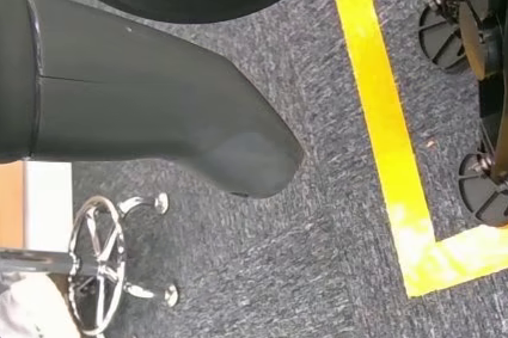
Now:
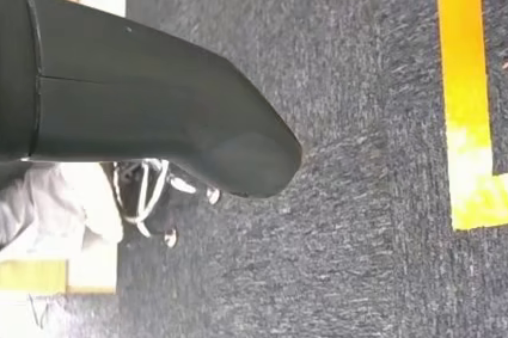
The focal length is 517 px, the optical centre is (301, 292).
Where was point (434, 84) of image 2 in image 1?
[368, 167]
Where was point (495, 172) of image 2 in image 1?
[437, 238]
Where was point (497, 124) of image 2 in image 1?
[432, 196]
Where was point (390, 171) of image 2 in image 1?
[340, 251]
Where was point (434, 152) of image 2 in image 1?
[378, 228]
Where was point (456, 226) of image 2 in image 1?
[410, 293]
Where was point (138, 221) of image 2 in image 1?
[97, 333]
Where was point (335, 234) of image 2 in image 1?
[296, 319]
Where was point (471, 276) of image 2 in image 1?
out of view
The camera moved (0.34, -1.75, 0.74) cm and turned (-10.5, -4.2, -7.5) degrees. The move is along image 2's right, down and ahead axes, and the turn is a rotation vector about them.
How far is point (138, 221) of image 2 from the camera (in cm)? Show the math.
Same point in image 1: (97, 333)
Lens distortion: small
Without the rotation = (97, 333) rotated by (10.5, 4.2, 7.5) degrees = (141, 214)
Disparity in y = 214 − 221 = -7 px, too small to triangulate
Estimated depth ≈ 137.1 cm
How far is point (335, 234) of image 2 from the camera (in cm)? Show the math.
Same point in image 1: (296, 319)
Lens distortion: small
Without the rotation = (296, 319) rotated by (10.5, 4.2, 7.5) degrees = (337, 226)
Disparity in y = 226 − 234 = -8 px, too small to triangulate
Estimated depth ≈ 92.9 cm
